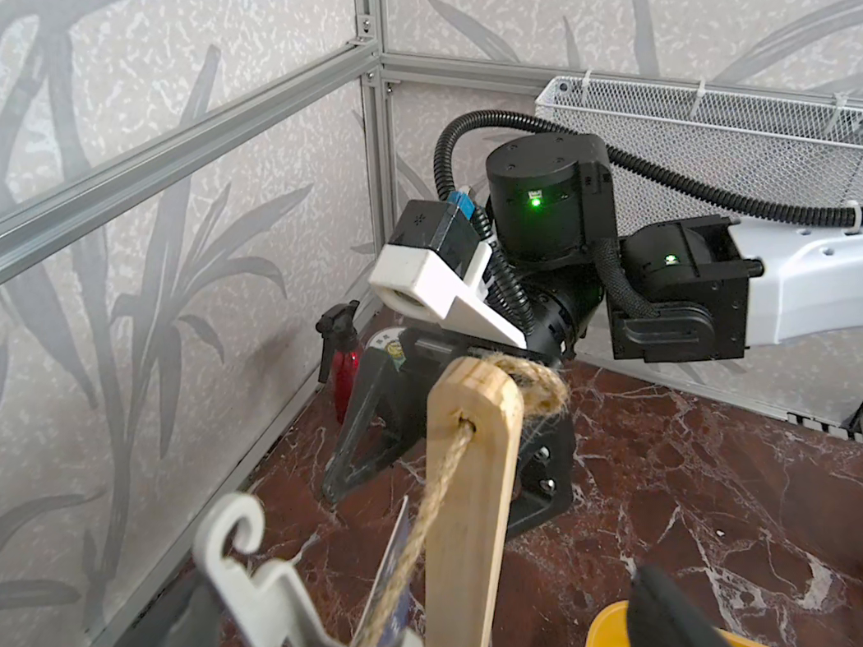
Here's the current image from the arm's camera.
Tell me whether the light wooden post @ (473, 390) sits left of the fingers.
No.
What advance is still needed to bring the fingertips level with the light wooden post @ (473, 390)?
2.7 inches.
